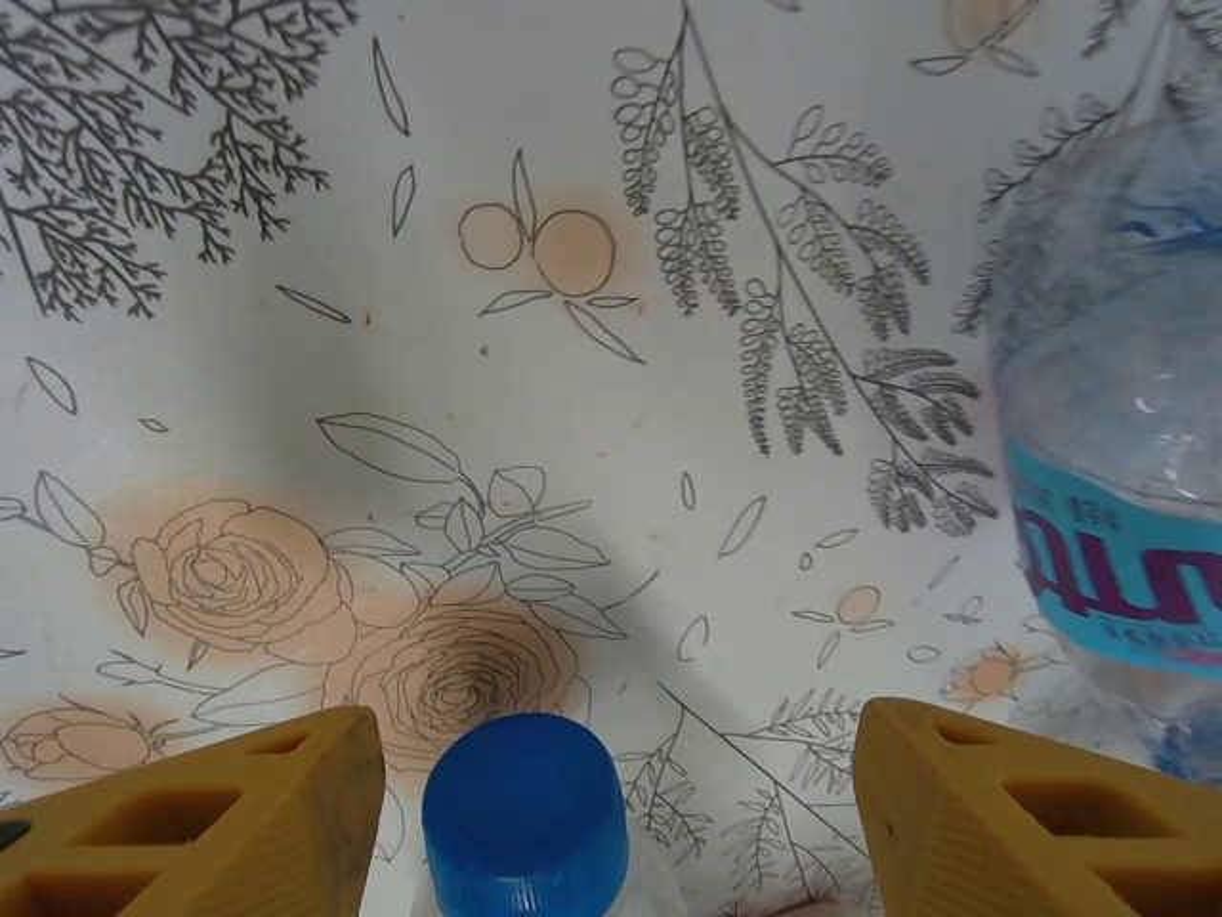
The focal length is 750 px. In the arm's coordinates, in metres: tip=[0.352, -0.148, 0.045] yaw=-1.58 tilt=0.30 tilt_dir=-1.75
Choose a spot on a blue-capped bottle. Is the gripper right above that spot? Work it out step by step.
Blue-capped bottle: at (524, 822)
Spot straight below the gripper: (555, 578)
Error right in the picture ≈ -0.013 m
Error up in the picture ≈ -0.018 m
Picture right, in the arm's axes = (cos(yaw), sin(yaw)) = (cos(-1.58), sin(-1.58)) = (-0.009, -1.000)
Picture up, in the arm's axes = (-sin(yaw), cos(yaw)) = (1.000, -0.009)
Move = error right × picture right + error up × picture up = -0.013 × (-0.009, -1.000) + (-0.018) × (1.000, -0.009) = (-0.018, 0.013) m
New position = tip + move = (0.352, -0.148) + (-0.018, 0.013) = (0.334, -0.135) m
Length of the move = √((-0.018)² + 0.013²) = 0.022 m
Lined up (within 0.02 m)? 0.022 ≥ 0.02, so no
